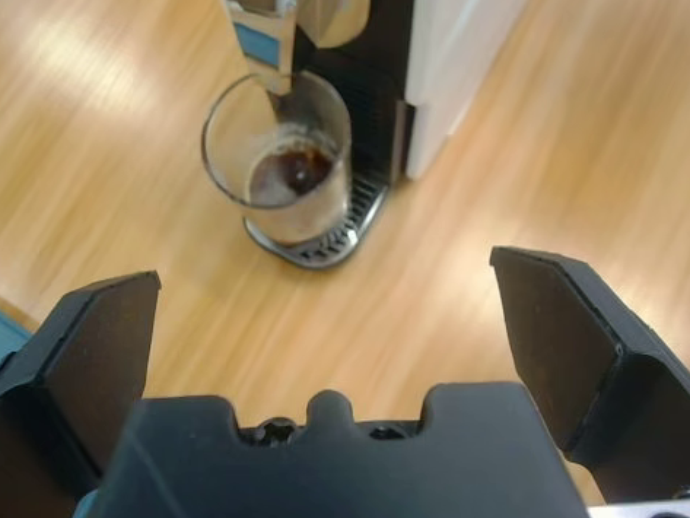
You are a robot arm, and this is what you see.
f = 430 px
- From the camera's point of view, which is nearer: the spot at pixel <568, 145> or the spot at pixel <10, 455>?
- the spot at pixel <10, 455>
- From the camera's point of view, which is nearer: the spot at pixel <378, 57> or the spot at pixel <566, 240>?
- the spot at pixel <378, 57>
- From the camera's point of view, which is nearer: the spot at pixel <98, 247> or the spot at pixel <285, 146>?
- the spot at pixel <285, 146>
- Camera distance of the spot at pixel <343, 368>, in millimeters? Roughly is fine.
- about 284 mm
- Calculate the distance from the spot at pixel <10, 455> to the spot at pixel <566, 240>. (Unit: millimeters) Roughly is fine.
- about 313 mm
